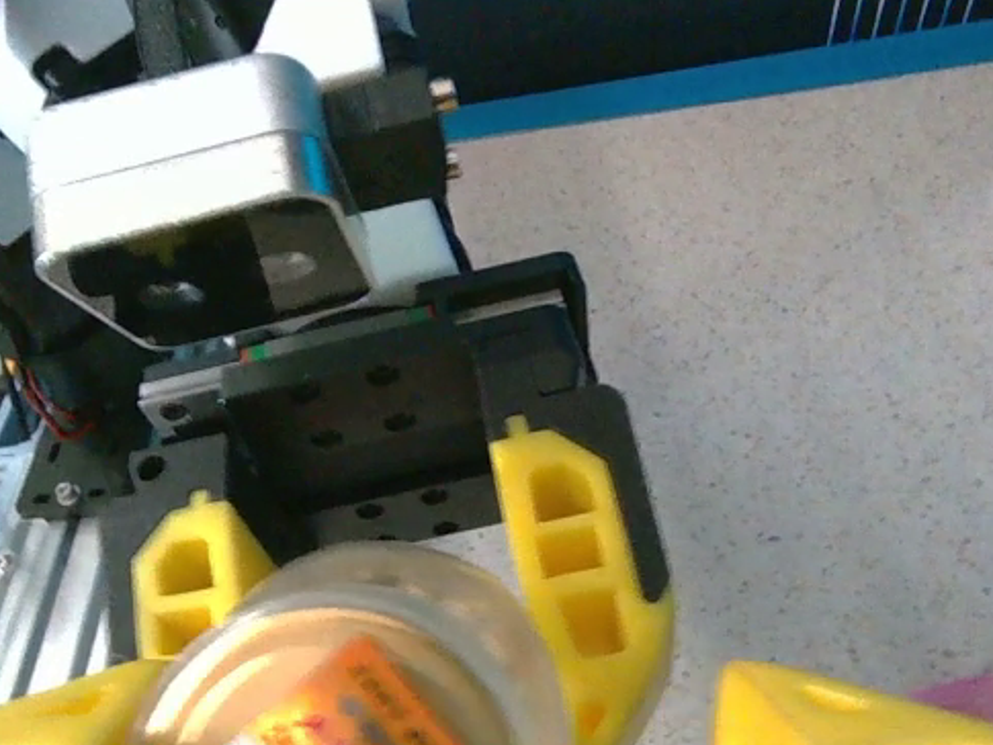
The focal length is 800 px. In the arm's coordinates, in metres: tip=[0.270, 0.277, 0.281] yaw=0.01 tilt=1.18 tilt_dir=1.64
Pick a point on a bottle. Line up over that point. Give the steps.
Bottle: at (344, 729)
Spot straight below the gripper: (451, 704)
Error right in the picture: about -0.006 m
Error up in the picture: about -0.010 m
Picture right, in the arm's axes = (cos(yaw), sin(yaw)) = (cos(0.01), sin(0.01)) = (1.000, 0.010)
Picture up, in the arm's axes = (-sin(yaw), cos(yaw)) = (-0.010, 1.000)
Move = error right * picture right + error up * picture up = -0.006 * (1.000, 0.010) + (-0.010) * (-0.010, 1.000) = (-0.006, -0.010) m
Goal = tip + move = (0.270, 0.277) + (-0.006, -0.010) = (0.264, 0.267) m
Distance to move = sqrt((-0.006)^2 + (-0.010)^2) = 0.012 m
Lined up to begin with (within 0.02 m)? 0.012 < 0.02, so yes
